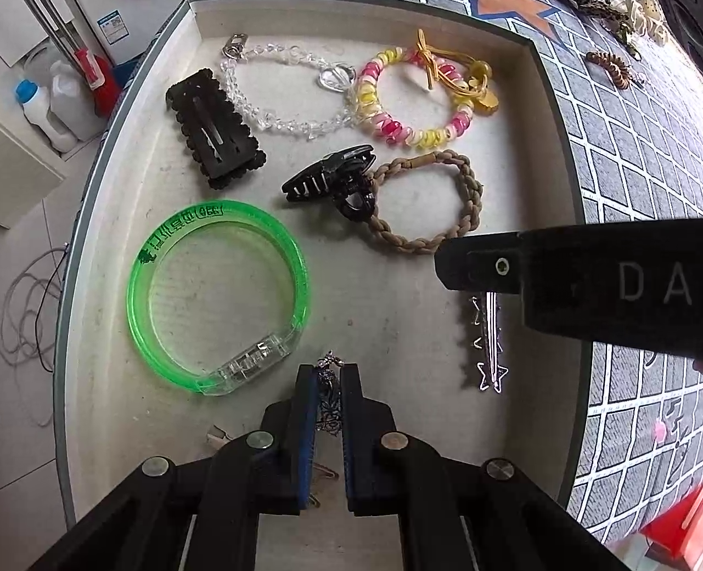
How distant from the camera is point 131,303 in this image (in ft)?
0.385

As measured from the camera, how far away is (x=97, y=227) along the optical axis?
0.364 ft

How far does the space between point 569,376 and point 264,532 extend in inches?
5.98

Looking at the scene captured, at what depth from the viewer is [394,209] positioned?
14.8cm

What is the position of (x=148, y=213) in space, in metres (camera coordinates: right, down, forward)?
(-0.096, -0.035, 0.138)

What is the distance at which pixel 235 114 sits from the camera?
14.5 centimetres

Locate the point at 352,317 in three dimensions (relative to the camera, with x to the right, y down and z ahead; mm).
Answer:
(0, 13, 138)

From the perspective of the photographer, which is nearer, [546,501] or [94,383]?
[546,501]

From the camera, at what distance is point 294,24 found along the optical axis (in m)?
0.157

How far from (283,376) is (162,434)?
0.206ft

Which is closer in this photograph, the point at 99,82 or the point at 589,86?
the point at 589,86

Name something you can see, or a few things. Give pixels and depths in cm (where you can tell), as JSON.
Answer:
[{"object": "yellow cord charm", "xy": [468, 79]}, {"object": "green transparent bangle", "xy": [216, 290]}, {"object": "braided tan hair tie", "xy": [428, 201]}, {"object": "black snap clip", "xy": [214, 130], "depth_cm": 14.2}, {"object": "clear bead bracelet", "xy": [283, 83]}]

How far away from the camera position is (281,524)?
12.1 cm

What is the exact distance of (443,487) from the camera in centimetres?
6.3

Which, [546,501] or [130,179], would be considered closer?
[546,501]

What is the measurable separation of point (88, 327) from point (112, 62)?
1.102 meters

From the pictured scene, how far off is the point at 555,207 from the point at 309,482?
159mm

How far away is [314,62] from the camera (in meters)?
0.160
